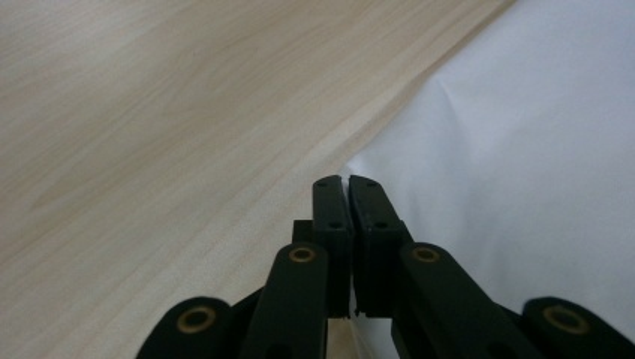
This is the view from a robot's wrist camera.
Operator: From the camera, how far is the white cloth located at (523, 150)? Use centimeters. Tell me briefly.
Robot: 17.0 centimetres or so.
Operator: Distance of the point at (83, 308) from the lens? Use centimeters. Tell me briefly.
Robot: Around 14.2 centimetres.
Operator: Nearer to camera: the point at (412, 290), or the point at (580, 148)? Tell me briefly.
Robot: The point at (412, 290) is the nearer one.
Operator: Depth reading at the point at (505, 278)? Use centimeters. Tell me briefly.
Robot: The camera is 14.6 centimetres from the point at (505, 278).
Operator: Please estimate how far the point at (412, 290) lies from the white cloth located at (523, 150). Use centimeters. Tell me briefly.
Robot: Estimated: 14.3 centimetres.
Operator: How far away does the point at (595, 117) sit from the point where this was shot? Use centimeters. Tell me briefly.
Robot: Somewhere near 17.7 centimetres.
